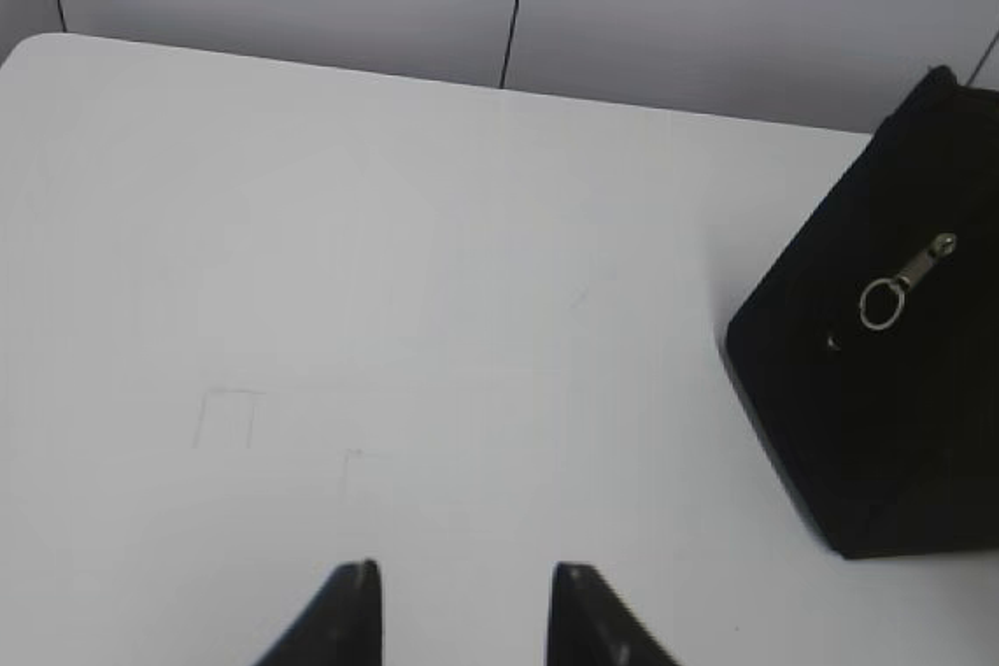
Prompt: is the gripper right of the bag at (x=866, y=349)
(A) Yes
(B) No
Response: B

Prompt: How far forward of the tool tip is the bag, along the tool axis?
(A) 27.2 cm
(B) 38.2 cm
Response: A

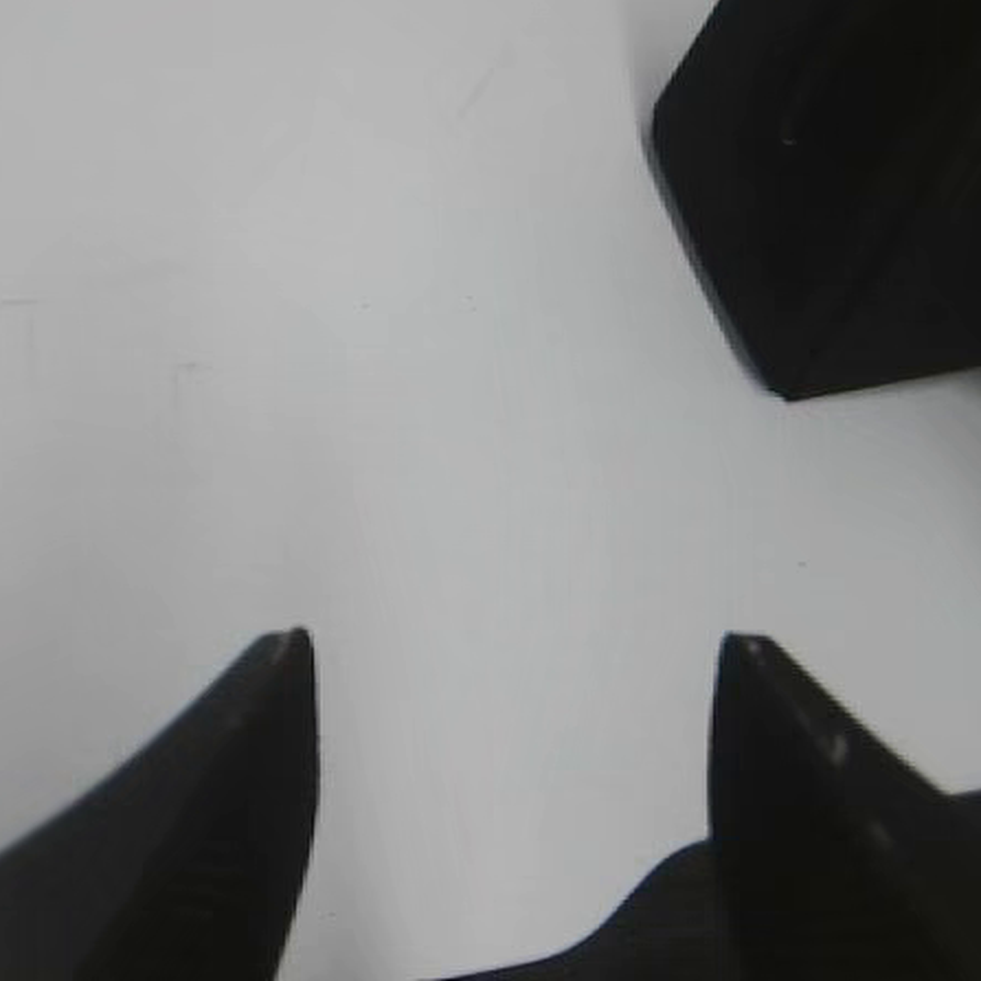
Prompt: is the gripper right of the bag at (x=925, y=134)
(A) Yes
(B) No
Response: B

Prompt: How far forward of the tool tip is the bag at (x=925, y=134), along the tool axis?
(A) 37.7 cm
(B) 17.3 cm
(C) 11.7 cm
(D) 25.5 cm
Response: D

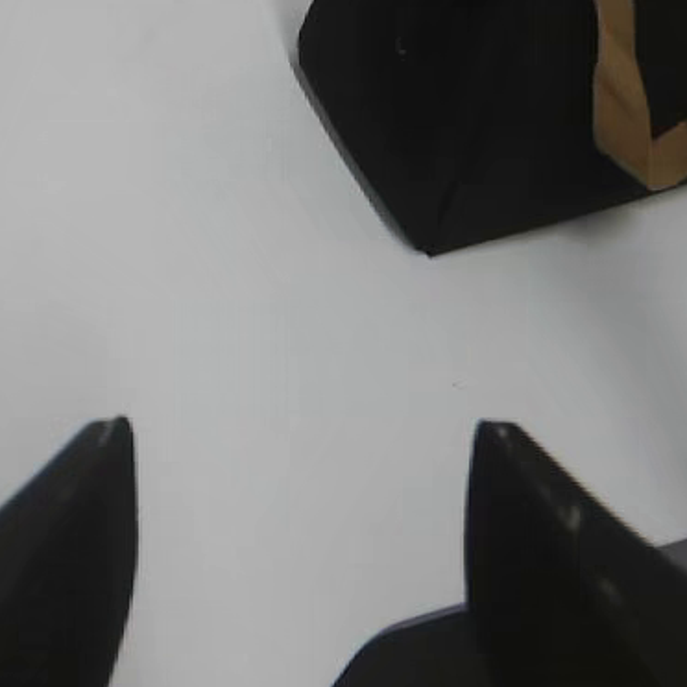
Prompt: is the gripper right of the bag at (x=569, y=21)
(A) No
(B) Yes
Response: A

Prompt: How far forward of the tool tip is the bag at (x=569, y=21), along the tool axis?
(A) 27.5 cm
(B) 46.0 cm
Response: A

